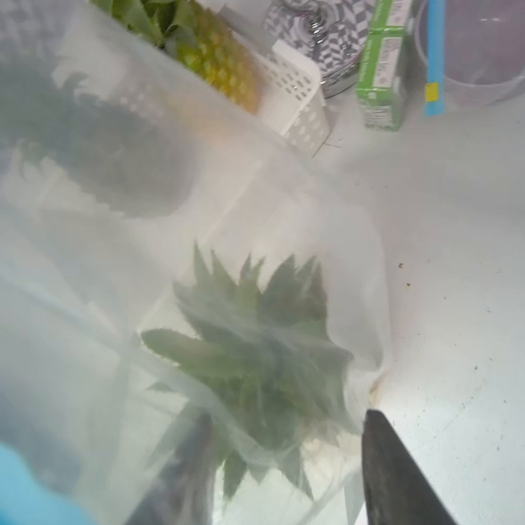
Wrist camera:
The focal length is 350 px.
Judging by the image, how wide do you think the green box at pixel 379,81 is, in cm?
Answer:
3.6
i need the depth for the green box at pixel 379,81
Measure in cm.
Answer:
29.5
